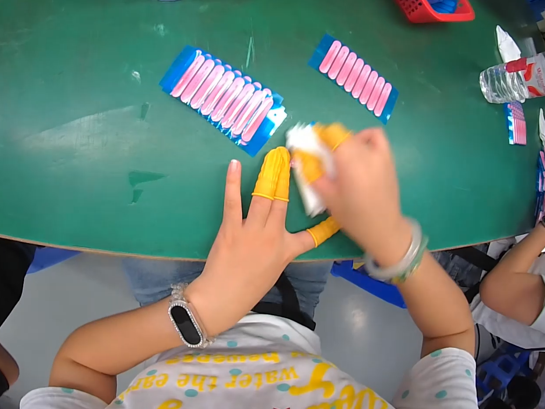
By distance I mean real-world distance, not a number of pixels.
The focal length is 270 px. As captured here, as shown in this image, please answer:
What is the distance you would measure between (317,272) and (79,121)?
0.45 m

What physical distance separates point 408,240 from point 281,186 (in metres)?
0.14

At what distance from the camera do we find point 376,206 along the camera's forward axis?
22.8 centimetres

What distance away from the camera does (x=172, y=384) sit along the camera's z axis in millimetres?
198

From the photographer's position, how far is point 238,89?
9.64 inches

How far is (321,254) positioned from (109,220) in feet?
0.76

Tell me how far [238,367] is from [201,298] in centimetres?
8.9

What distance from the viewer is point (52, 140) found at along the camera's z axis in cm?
21.5

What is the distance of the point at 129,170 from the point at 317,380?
279mm

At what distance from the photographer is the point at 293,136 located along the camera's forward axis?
0.27m

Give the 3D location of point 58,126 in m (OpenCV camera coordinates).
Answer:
(-0.228, -0.084, 0.214)

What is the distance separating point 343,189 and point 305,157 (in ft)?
0.17

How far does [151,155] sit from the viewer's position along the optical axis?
24.4 cm

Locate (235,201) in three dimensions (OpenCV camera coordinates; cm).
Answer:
(-3.3, -0.2, 24.0)

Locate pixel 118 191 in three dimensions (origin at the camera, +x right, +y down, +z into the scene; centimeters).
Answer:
(-15.4, -1.2, 24.0)

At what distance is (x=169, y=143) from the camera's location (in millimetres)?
246

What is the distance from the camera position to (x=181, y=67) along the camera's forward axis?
0.777ft

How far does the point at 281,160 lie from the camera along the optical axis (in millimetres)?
256
